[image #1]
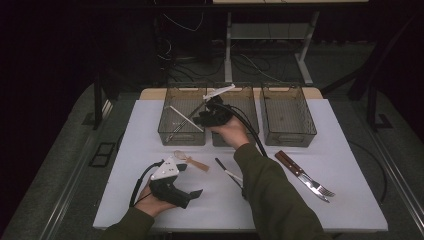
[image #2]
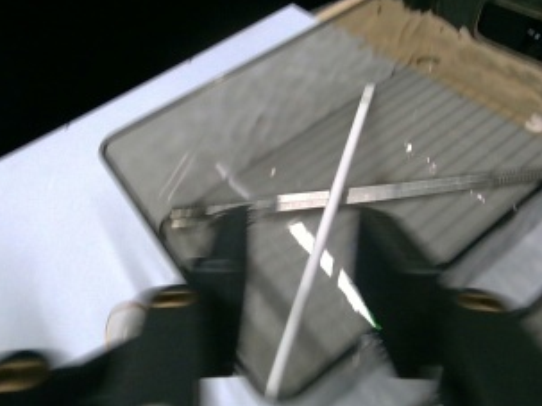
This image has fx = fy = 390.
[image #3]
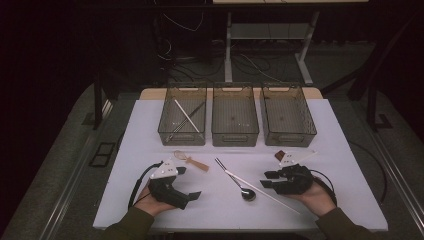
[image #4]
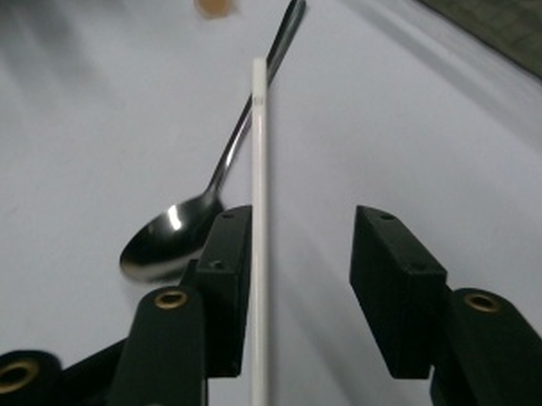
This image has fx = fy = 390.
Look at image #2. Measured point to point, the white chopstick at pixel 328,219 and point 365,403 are 103 millimeters apart.
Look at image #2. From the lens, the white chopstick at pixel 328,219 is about 239 millimeters away.
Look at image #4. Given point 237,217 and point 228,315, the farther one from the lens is point 237,217.
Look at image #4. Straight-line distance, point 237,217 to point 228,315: 30 millimeters.
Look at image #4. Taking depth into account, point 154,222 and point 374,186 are 92 millimeters apart.
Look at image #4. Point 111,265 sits 160 millimeters from the camera.
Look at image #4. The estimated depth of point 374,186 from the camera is 163 millimeters.
